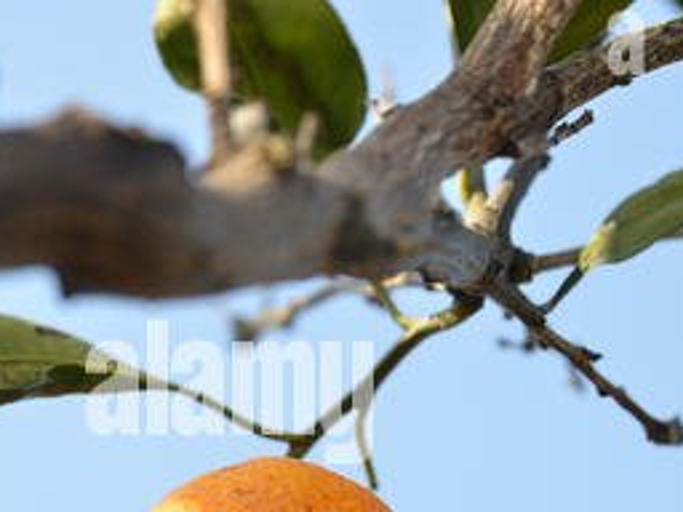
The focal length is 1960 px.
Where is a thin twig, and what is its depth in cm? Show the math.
Pixel: (585, 364)
Endpoints: (492, 286), (681, 444)
Size in pixels = √((681 - 492)² + (444 - 286)²) = 246 px
True size ≈ 5.0 cm
Distance from the camera = focal length × true size / size in pixels = 1960 × 5.0 / 246 = 39.8 cm
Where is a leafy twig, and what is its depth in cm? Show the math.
Pixel: (388, 369)
Endpoints: (289, 454), (470, 297)
Size in pixels = √((470 - 289)² + (454 - 297)²) = 240 px
True size ≈ 5.1 cm
Distance from the camera = focal length × true size / size in pixels = 1960 × 5.1 / 240 = 41.6 cm
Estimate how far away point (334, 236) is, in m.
0.276
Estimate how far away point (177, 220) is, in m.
0.260
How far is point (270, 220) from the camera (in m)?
0.267
